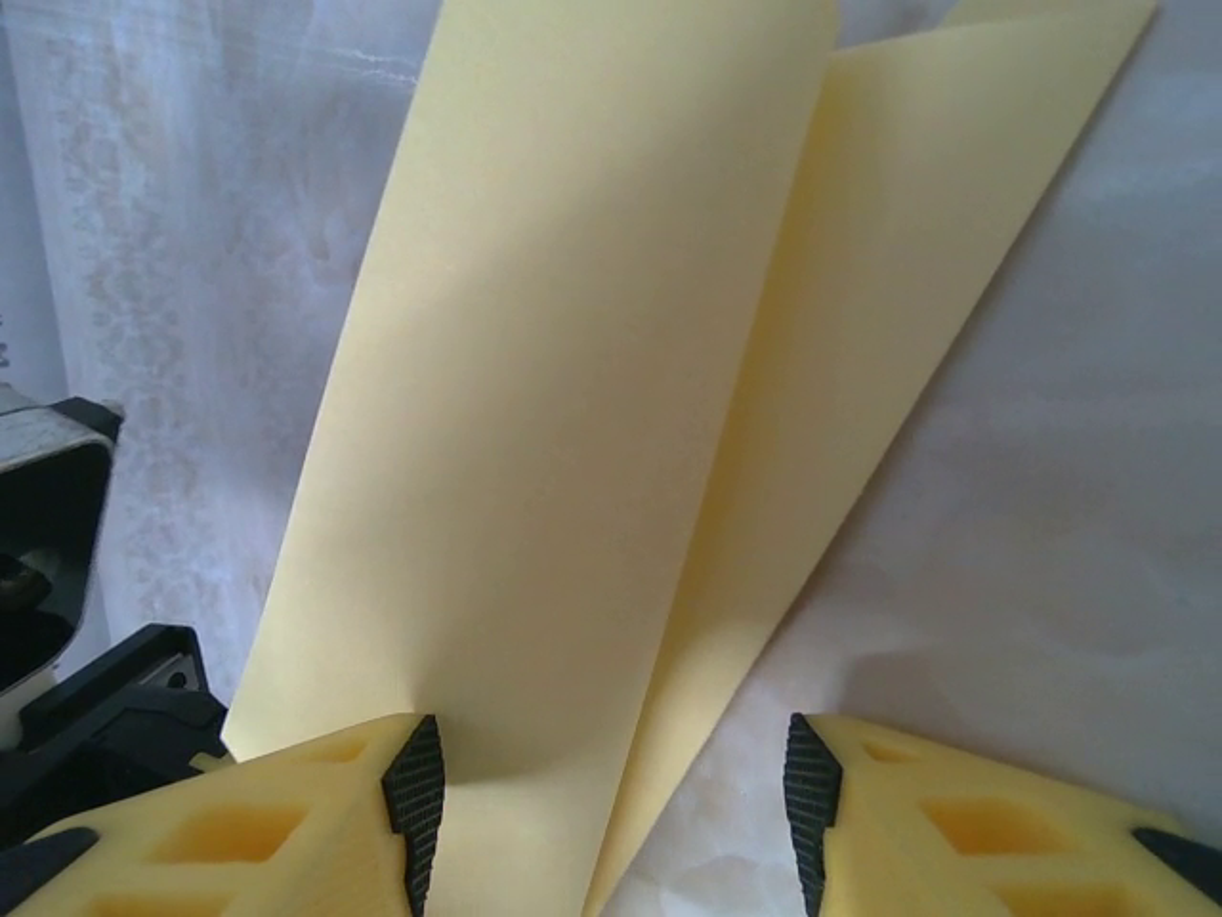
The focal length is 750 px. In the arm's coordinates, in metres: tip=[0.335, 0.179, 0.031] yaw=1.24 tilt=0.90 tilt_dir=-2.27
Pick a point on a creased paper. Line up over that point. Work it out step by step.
Creased paper: at (554, 383)
Going straight down, the gripper lands at: (727, 699)
Error right in the picture ≈ -0.013 m
Error up in the picture ≈ 0.045 m
Picture right, in the arm's axes = (cos(yaw), sin(yaw)) = (cos(1.24), sin(1.24)) = (0.325, 0.946)
Picture up, in the arm's axes = (-sin(yaw), cos(yaw)) = (-0.946, 0.325)
Move = error right × picture right + error up × picture up = -0.013 × (0.325, 0.946) + 0.045 × (-0.946, 0.325) = (-0.047, 0.002) m
Target = tip + move = (0.335, 0.179) + (-0.047, 0.002) = (0.288, 0.181) m
Distance to move = √((-0.047)² + 0.002²) = 0.047 m
Already lined up (within 0.02 m)? 0.047 ≥ 0.02, so no
